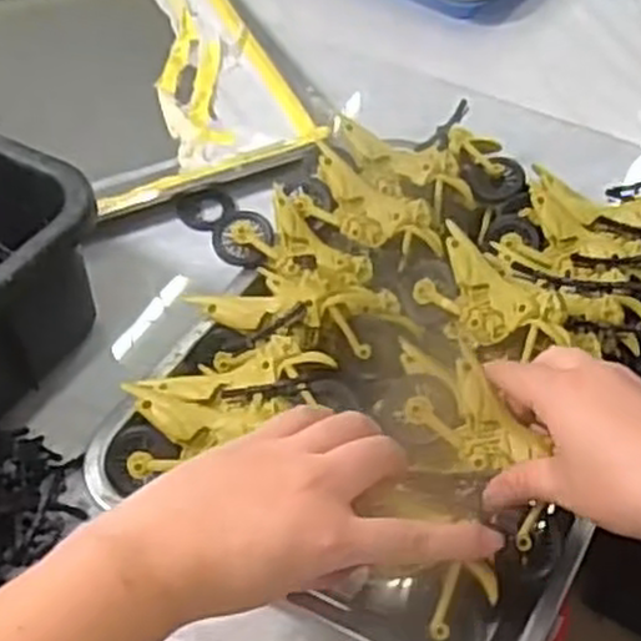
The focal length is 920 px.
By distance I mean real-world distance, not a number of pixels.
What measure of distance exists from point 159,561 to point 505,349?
0.811 ft

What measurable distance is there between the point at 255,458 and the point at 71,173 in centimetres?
23.2

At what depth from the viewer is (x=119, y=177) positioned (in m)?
0.689

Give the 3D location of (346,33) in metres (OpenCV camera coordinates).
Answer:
(0.025, -0.244, 0.815)

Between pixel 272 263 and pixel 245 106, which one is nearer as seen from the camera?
pixel 272 263

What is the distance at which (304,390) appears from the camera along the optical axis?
0.495 meters

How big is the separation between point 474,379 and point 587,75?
0.405 metres

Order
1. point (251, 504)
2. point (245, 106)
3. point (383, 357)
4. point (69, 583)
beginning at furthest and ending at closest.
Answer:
point (245, 106) > point (383, 357) > point (251, 504) > point (69, 583)

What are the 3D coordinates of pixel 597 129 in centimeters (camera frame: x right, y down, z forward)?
(22.0, -15.0, 72.2)

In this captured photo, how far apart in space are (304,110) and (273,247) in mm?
173

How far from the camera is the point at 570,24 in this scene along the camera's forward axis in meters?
0.808

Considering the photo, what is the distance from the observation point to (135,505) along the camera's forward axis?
370 millimetres

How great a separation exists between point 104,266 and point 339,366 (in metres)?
0.197

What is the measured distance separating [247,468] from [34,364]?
0.672 feet

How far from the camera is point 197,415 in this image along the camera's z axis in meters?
0.485

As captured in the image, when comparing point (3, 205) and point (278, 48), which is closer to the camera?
point (3, 205)

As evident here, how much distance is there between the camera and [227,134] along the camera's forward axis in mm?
722

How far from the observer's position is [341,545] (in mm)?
371

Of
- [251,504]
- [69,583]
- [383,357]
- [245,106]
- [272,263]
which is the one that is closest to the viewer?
[69,583]

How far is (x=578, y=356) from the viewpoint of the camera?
411 millimetres

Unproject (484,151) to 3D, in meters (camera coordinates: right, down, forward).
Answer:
(0.115, -0.116, 0.641)

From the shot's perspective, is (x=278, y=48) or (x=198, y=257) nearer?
(x=198, y=257)

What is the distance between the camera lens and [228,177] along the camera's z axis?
26.95 inches
